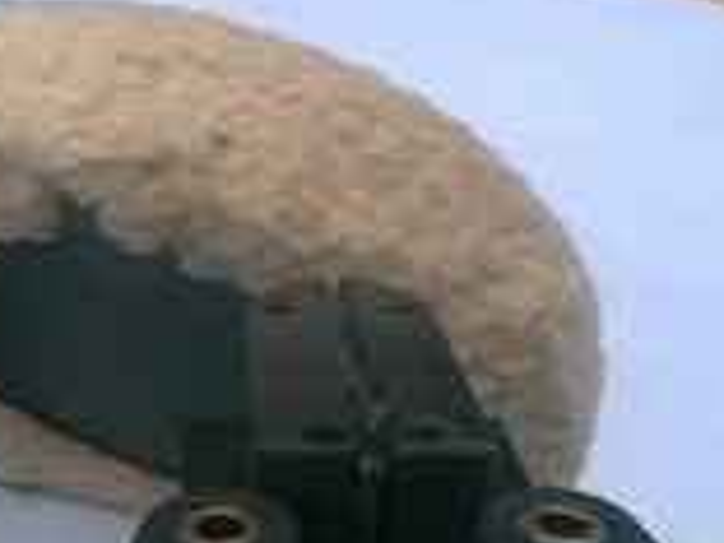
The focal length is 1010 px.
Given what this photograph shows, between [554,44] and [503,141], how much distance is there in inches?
2.78

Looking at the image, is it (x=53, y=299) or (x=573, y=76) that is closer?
(x=53, y=299)

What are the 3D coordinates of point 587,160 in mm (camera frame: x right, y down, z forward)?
(70, -35, 330)

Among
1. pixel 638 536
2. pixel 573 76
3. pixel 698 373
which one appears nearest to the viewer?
pixel 638 536

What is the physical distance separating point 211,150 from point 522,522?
58mm

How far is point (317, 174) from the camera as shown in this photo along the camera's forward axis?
10.9cm

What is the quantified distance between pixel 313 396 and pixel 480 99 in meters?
0.281

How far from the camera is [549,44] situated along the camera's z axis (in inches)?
15.20

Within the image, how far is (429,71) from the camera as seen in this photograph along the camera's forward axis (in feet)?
1.195

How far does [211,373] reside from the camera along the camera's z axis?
0.161 m

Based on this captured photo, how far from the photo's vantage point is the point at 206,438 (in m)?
0.090

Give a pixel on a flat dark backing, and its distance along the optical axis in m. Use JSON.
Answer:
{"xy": [30, 322], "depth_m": 0.165}

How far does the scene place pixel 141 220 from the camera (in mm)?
119

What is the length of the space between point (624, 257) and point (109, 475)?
0.540 feet

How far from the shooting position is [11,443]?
19.5 cm

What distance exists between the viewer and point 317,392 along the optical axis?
0.085 m

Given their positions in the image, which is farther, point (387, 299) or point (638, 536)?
point (387, 299)

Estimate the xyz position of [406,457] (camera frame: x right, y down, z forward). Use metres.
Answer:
(0.003, 0.014, 0.077)
